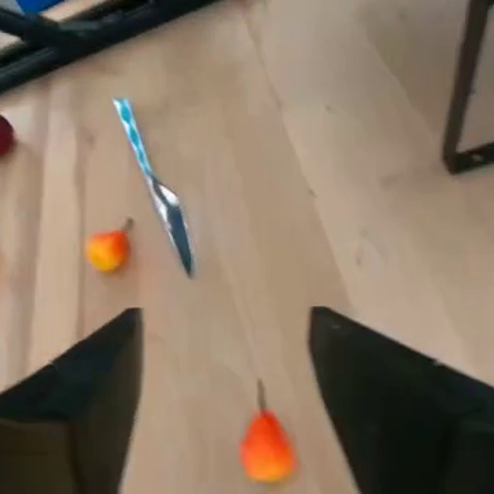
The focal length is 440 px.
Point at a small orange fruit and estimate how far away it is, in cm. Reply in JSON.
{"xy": [265, 442], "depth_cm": 22.8}
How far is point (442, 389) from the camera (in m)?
0.064
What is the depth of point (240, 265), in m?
0.312
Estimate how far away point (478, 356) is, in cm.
23.3
